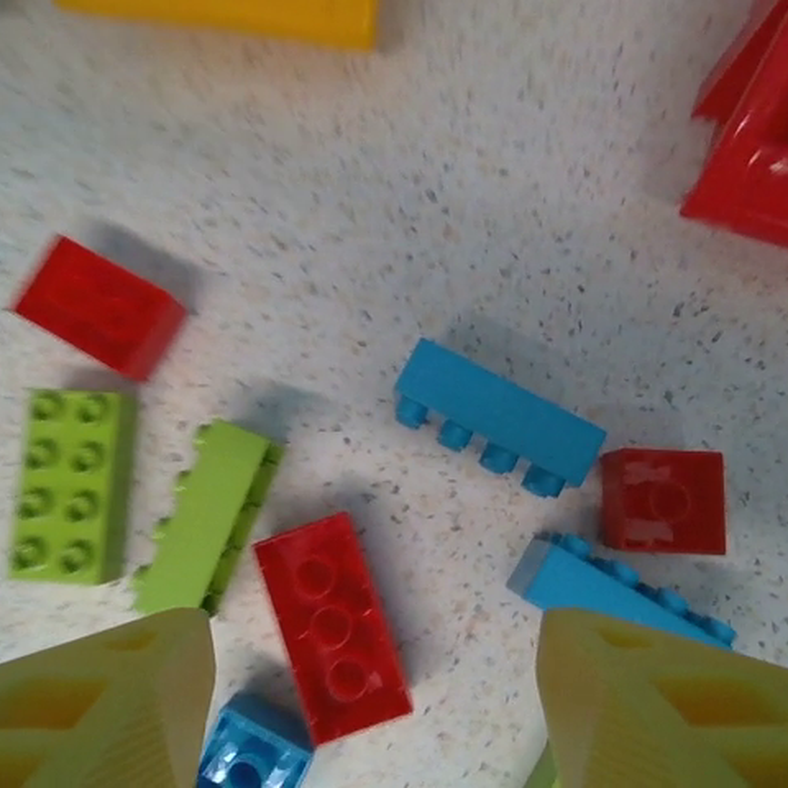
How far is the red lego near x=330, y=629 from the end of the gripper fingers? Reply in plain English.
Answer: The fingertips are 112 millimetres from the red lego near x=330, y=629.
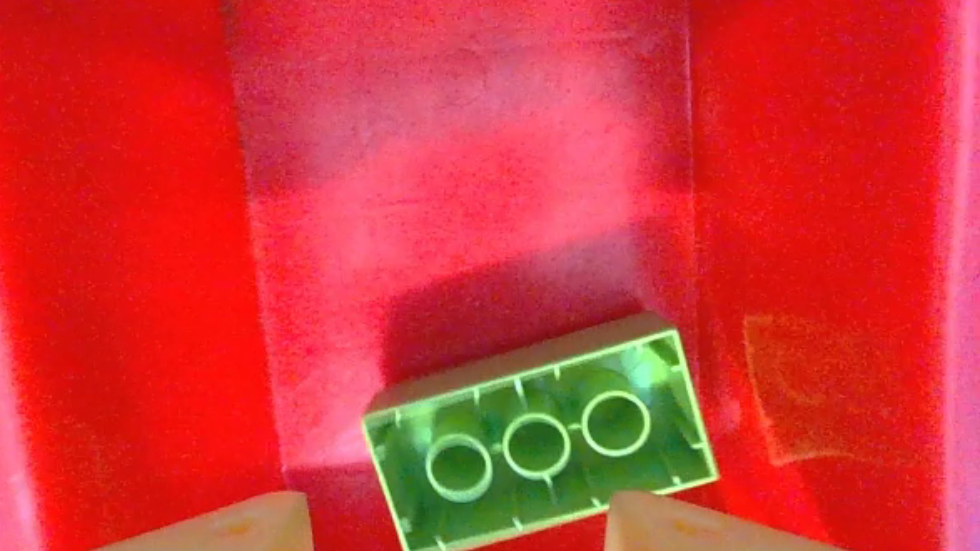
How far is the lime brick near x=538, y=449 from the end of the gripper fingers? Reply in plain English.
Answer: The fingertips are 42 millimetres from the lime brick near x=538, y=449.
